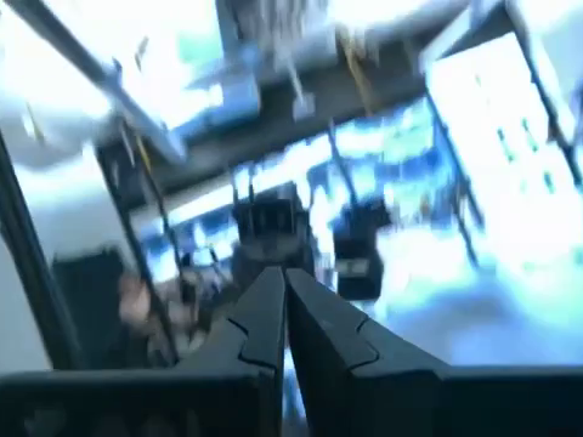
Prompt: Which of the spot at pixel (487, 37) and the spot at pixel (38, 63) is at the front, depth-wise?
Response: spot at pixel (38, 63)

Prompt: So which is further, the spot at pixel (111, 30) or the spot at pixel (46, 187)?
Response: spot at pixel (46, 187)

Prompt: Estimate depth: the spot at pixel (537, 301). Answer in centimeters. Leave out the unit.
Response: 329

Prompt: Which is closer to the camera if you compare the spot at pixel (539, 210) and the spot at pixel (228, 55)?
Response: spot at pixel (228, 55)

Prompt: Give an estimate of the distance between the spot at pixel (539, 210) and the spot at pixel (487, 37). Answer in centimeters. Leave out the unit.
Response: 198

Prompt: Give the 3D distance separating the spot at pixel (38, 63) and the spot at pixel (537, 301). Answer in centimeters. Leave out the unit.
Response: 418

